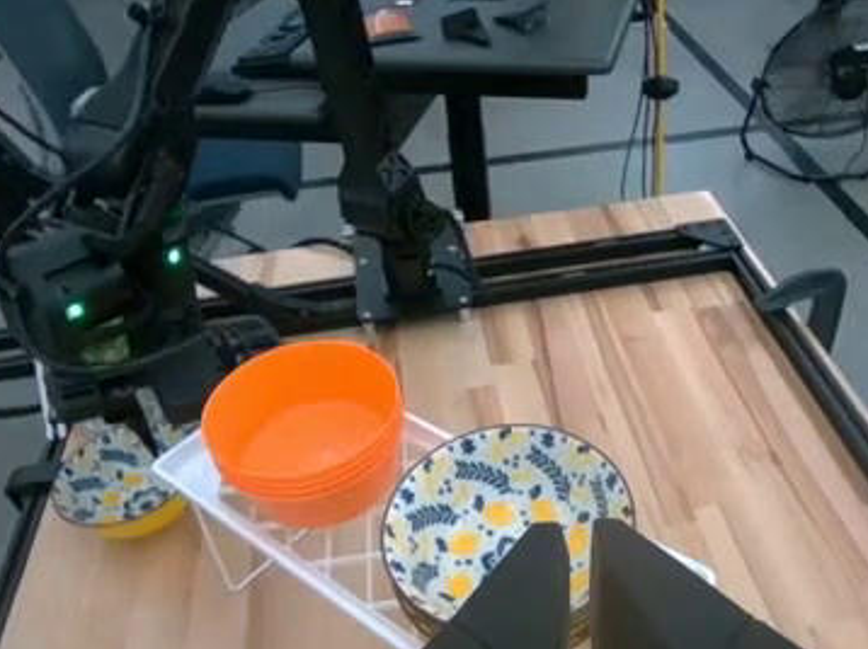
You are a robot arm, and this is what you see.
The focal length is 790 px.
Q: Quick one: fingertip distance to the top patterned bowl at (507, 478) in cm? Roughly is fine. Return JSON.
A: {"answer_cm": 32}
